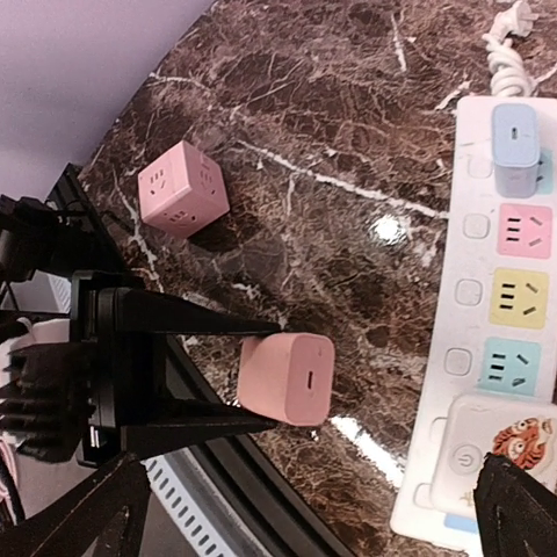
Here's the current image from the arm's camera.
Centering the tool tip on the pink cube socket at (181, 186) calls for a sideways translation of 11.0cm left.
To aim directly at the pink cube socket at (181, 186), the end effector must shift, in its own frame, up.
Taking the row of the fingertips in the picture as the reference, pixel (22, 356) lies above it.
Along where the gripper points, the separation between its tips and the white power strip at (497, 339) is 11.5cm.
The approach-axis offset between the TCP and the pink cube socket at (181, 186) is 25.3cm.
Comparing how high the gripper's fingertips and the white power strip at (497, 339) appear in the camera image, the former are lower.
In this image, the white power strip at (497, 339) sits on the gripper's right.
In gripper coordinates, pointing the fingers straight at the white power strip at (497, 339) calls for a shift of 10.6cm right and 3.5cm down.
